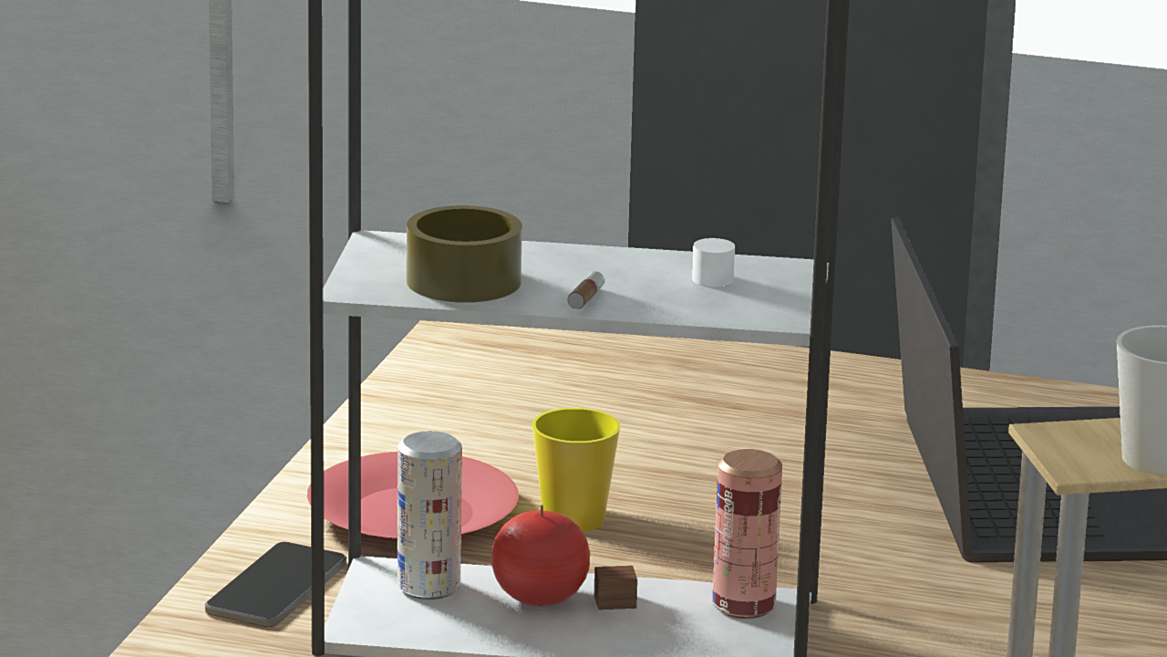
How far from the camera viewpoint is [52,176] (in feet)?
21.00

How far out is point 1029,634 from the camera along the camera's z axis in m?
2.64

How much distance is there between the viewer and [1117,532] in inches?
121.46

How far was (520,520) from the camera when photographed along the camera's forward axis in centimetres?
290.8

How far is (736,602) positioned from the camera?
290.4 cm

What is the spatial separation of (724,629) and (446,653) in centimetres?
23.3

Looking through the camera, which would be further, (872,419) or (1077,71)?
(1077,71)

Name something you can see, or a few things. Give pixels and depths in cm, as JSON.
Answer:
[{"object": "cap", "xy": [713, 262], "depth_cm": 278.6}, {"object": "phone", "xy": [272, 585], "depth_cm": 295.6}]

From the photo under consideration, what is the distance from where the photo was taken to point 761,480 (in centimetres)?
286.3

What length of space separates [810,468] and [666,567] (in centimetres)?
31.9

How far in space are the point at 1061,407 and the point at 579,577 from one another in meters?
0.65

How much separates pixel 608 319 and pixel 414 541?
307 millimetres

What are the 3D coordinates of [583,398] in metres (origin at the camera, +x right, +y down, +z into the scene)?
(0.000, 0.067, 3.369)

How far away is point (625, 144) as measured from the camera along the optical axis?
664.7 centimetres

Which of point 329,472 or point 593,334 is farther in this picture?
point 593,334

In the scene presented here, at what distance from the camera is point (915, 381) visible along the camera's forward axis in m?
3.23

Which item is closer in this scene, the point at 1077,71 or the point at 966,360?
the point at 966,360

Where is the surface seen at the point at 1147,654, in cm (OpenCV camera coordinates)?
(46.5, 26.9, 289.3)
